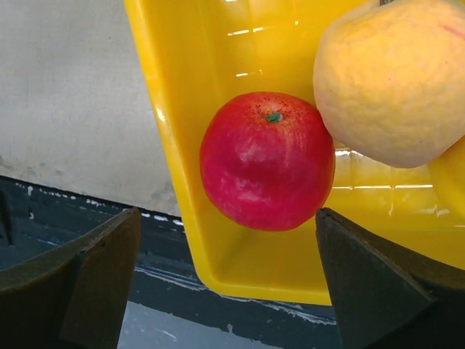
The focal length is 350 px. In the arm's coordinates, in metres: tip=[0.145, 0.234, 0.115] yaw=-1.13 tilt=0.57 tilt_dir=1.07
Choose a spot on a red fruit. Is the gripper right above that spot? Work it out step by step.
Red fruit: pixel (267, 149)
Going straight down, the gripper lands at: (249, 193)
Offset right in the picture ≈ 0.007 m
Offset up in the picture ≈ 0.022 m
Picture right, in the arm's axes = (cos(yaw), sin(yaw)) = (cos(-1.13), sin(-1.13)) = (0.427, -0.904)
Picture up, in the arm's axes = (-sin(yaw), cos(yaw)) = (0.904, 0.427)
Move = offset right * picture right + offset up * picture up = 0.007 * (0.427, -0.904) + 0.022 * (0.904, 0.427) = (0.023, 0.003) m
Goal = tip + move = (0.145, 0.234) + (0.023, 0.003) = (0.168, 0.237) m
Distance to move = sqrt(0.023^2 + 0.003^2) = 0.023 m
Lined up (within 0.02 m)? 0.023 >= 0.02, so no
